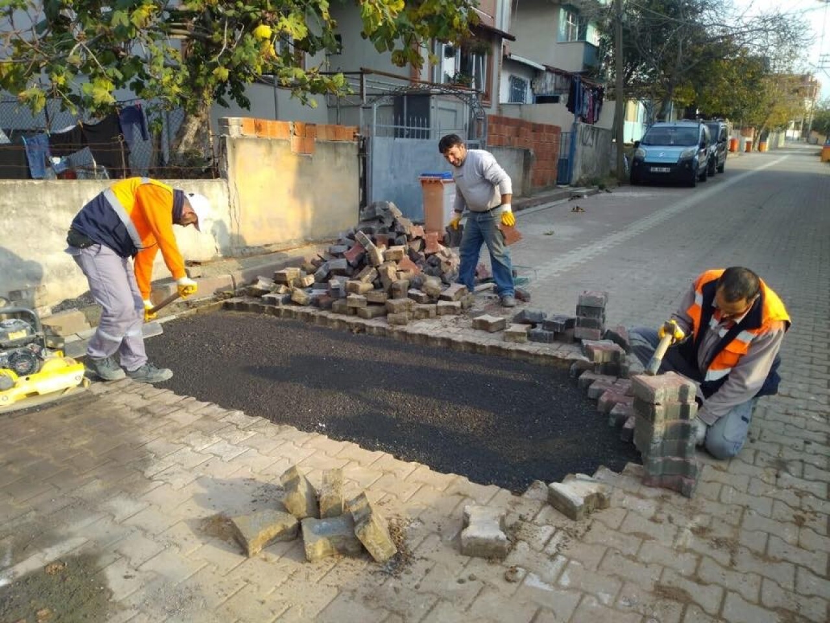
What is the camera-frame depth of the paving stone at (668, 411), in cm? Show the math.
Edge pixels: (632, 408), (695, 413)
Physical size across the view ~ 31.9 cm
Size in pixels = sqrt((695 - 632)**2 + (413 - 408)**2) = 63 px
Focal length ~ 600 px
Distance from the camera = focal length * physical size / size in pixels = 600 * 31.9 / 63 = 303.8 cm
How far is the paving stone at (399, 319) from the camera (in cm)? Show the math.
Edge pixels: (386, 317), (411, 317)
Physical size across the view ~ 24.2 cm
Size in pixels = 411 - 386 = 25 px
Distance from the camera = focal length * physical size / size in pixels = 600 * 24.2 / 25 = 580.8 cm
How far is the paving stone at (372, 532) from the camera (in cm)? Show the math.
Edge pixels: (351, 499), (391, 559)
Physical size across the view ~ 30.7 cm
Size in pixels = sqrt((391 - 351)**2 + (559 - 499)**2) = 72 px
Distance from the camera = focal length * physical size / size in pixels = 600 * 30.7 / 72 = 255.8 cm
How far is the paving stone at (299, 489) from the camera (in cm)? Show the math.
Edge pixels: (293, 465), (303, 519)
Physical size across the view ~ 25.1 cm
Size in pixels = sqrt((303 - 293)**2 + (519 - 465)**2) = 55 px
Distance from the camera = focal length * physical size / size in pixels = 600 * 25.1 / 55 = 273.8 cm
